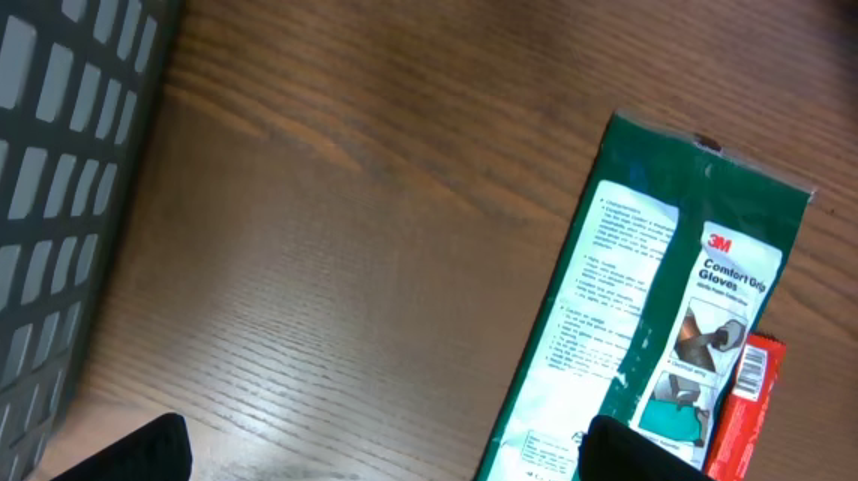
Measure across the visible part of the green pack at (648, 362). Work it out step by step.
Actual span ≈ 12.2 cm
Edge pixels: (536, 320), (722, 390)
Span in the image = √((722 - 536)² + (390 - 320)²) = 199 px
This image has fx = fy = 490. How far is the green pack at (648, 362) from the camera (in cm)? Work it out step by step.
Depth = focal length × actual span / span in the image = 490 × 12.2 / 199 = 30.0 cm
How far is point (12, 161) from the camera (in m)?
0.158
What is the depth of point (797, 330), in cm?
31.1
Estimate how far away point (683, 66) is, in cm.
29.3
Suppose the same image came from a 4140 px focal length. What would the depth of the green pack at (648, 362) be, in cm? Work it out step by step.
Depth = focal length × actual span / span in the image = 4140 × 12.2 / 199 = 253.8 cm
